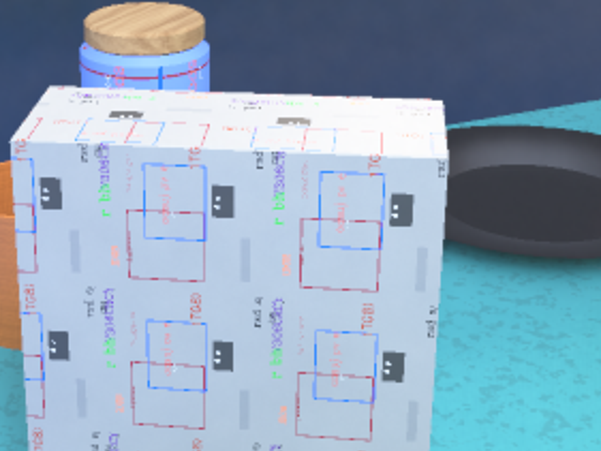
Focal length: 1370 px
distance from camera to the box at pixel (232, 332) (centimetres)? roughly 54.7 cm
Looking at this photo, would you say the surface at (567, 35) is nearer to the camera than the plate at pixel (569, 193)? no
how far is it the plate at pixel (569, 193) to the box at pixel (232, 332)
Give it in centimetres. roughly 49.6 cm
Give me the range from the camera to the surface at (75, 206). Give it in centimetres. roughly 52.9 cm
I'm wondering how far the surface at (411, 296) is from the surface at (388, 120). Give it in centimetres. roughly 6.9 cm
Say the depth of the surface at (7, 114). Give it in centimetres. roughly 126.9 cm
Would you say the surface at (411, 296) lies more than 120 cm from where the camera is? no
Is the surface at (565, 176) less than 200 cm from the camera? yes
